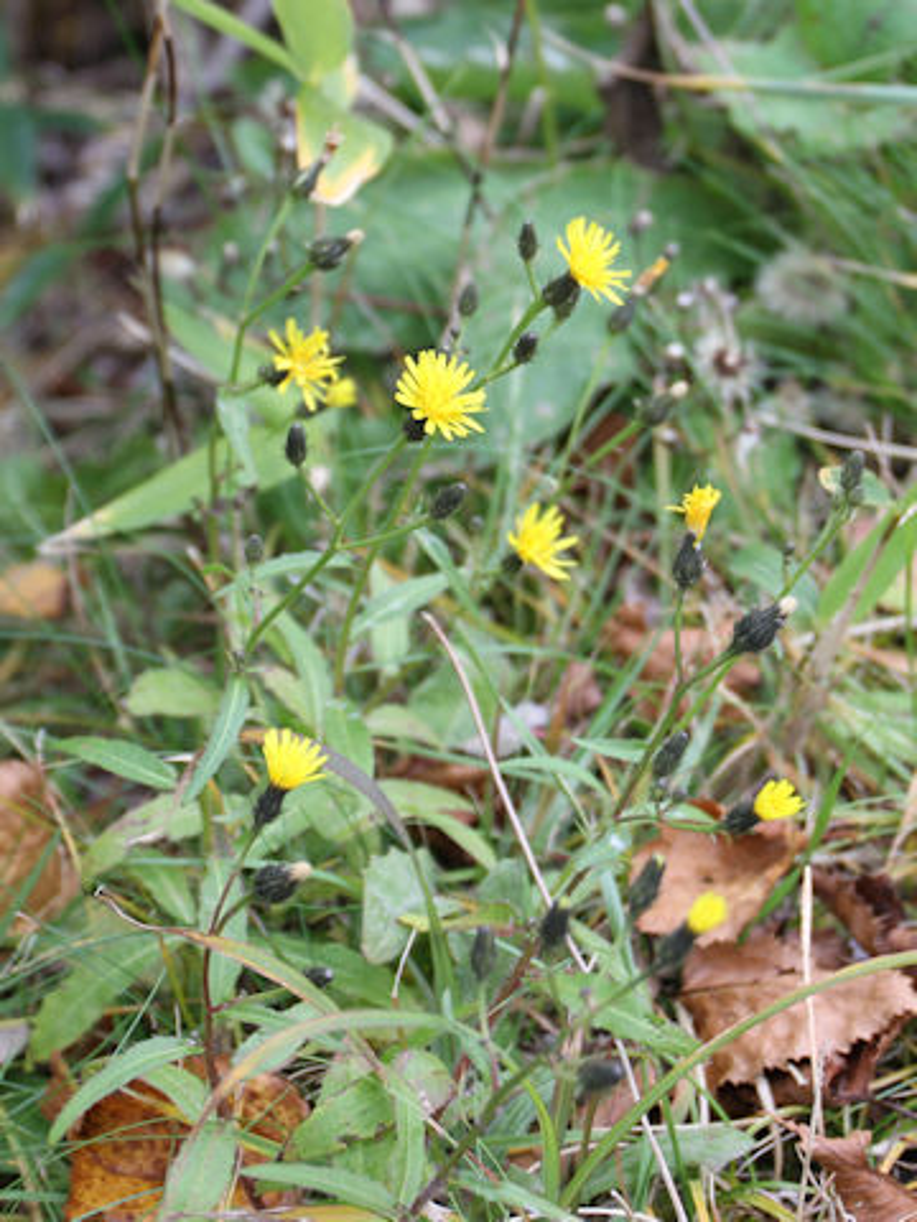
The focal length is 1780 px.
Prompt: The dry stick at [500, 780]: how long in cm? Round it.
Response: 10

Prompt: Would you say the yellow flower head at [439, 393] is wider than 1 centimeter? Reply YES or NO.
Response: YES

Prompt: How much is the width of the yellow flower at [304, 362] in cm? Round it.
Response: 2

Prompt: Next: the yellow flower at [304, 362] or the green leaf at [120, 1078], which is closer to the camera?
Response: green leaf

Prompt: How much does the green leaf at [120, 1078] measure along its longest side in cm? Round it.
Response: 4

